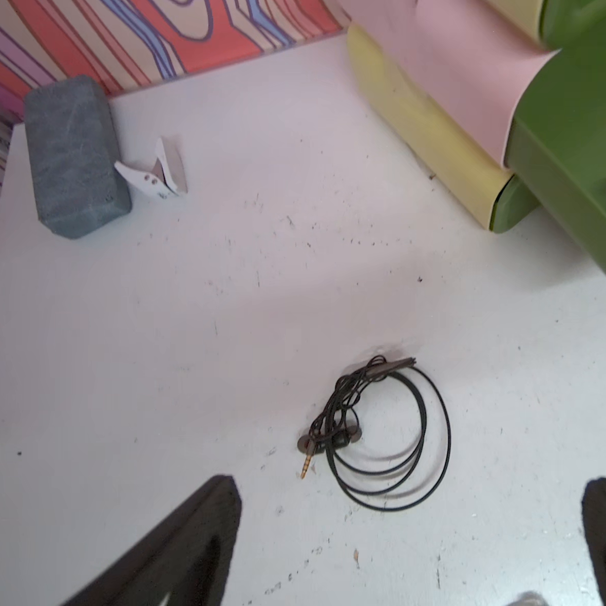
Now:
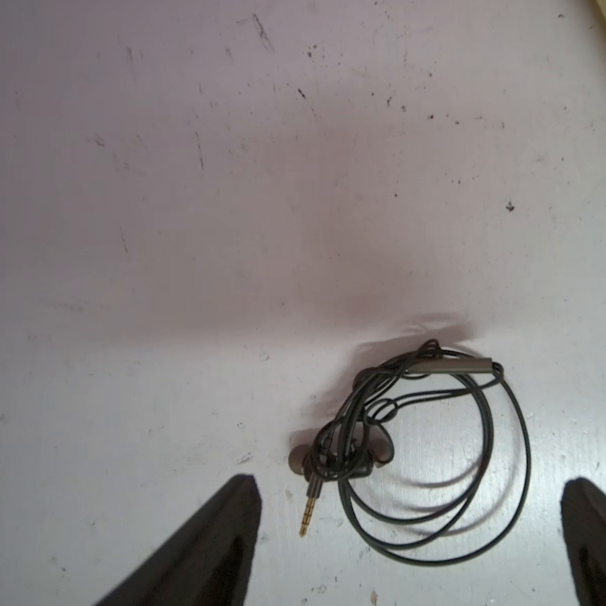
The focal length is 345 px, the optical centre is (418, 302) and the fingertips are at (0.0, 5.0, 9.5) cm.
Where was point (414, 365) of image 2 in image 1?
[369, 371]
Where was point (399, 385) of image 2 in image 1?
[362, 385]
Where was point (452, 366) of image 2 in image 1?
[391, 367]
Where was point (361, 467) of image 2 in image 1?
[341, 439]
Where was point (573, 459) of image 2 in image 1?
[483, 427]
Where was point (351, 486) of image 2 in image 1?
[335, 452]
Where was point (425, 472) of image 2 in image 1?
[386, 449]
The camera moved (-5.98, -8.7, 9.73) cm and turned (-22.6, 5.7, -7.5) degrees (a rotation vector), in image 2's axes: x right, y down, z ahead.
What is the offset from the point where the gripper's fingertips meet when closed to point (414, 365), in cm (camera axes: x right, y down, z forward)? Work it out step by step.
In image 1: (369, 371)
Lens distortion: small
With the camera's turn undone = (369, 371) rotated by (22.6, -5.7, 7.5) degrees = (333, 224)
Shift in y = 224 - 365 = -141 px
Pixels from centre = 224 - 302 = -78 px
Depth = (focal length × move down - pixels from centre × move ahead) / shift = (345 × (-8.7) - (-78) × 9.73) / (-141) = (-3001.5 - (-758.94)) / (-141) = -2242.56 / (-141) = 15.9 cm
Right of the camera ≈ -0.2 cm
Down from the camera ≈ 2.7 cm
Offset = (right, down, depth) - fingertips = (-0.2, 2.7, 15.9) - (0.0, 5.0, 9.5) = (-0.2, -2.3, 6.4) cm
Between the fingers? no
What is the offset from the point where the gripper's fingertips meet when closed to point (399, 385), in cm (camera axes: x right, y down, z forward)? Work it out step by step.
In image 1: (362, 385)
Lens distortion: small
With the camera's turn undone = (362, 385) rotated by (22.6, -5.7, 7.5) degrees = (325, 237)
Shift in y = 237 - 385 = -148 px
Pixels from centre = 237 - 302 = -65 px
Depth = (focal length × move down - pixels from centre × move ahead) / shift = (345 × (-8.7) - (-65) × 9.73) / (-148) = (-3001.5 - (-632.45)) / (-148) = -2369.05 / (-148) = 16.0 cm
Right of the camera ≈ -0.9 cm
Down from the camera ≈ 3.6 cm
Offset = (right, down, depth) - fingertips = (-0.9, 3.6, 16.0) - (0.0, 5.0, 9.5) = (-0.9, -1.4, 6.5) cm
Between the fingers? no
